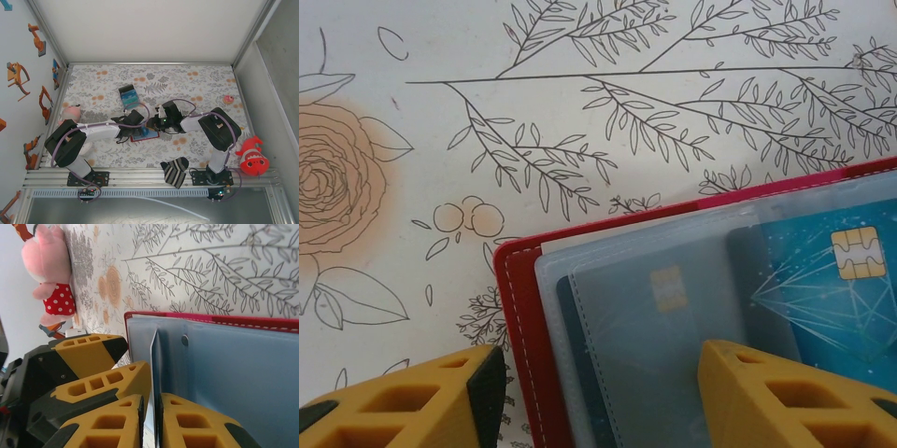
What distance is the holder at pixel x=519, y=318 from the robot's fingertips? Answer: 2.4 cm
